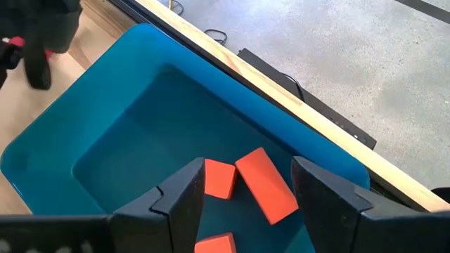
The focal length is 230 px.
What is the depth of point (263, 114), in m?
0.217
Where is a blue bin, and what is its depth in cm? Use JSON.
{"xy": [153, 112], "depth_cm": 27.0}
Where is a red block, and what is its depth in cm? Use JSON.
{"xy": [221, 171], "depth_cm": 20.7}
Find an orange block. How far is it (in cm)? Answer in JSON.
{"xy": [272, 193], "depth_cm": 19.3}
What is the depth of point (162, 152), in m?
0.251
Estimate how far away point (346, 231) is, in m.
0.064
